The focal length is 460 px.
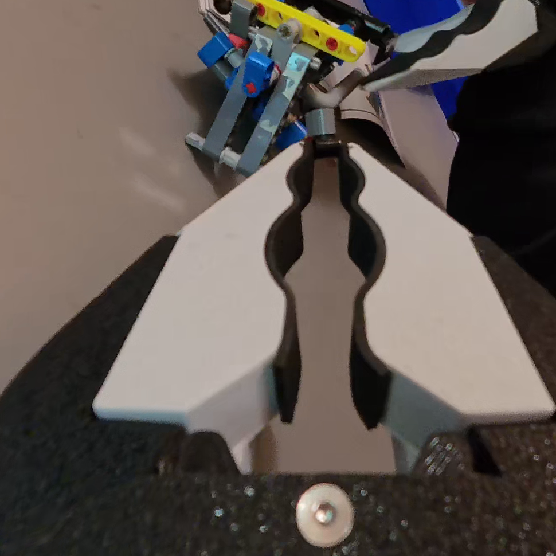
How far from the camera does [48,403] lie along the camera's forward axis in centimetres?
7.3

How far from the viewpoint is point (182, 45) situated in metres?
0.202

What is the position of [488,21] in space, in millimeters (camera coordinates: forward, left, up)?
(189, -99, 121)

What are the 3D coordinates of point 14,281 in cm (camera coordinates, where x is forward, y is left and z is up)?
(12.2, 6.2, 0.1)

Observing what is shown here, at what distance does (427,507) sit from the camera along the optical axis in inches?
2.15

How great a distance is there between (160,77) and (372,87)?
8.9 cm

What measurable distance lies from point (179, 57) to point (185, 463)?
0.184 metres

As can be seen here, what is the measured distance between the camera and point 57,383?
7.6cm

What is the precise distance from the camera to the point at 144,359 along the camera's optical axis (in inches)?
3.04

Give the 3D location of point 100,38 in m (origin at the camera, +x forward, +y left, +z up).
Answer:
(0.165, 0.064, 0.090)

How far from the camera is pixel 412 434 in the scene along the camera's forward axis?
0.075 m

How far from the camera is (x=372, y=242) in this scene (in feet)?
0.318

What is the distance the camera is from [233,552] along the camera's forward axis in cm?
5.4

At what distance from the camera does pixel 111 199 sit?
5.88 inches
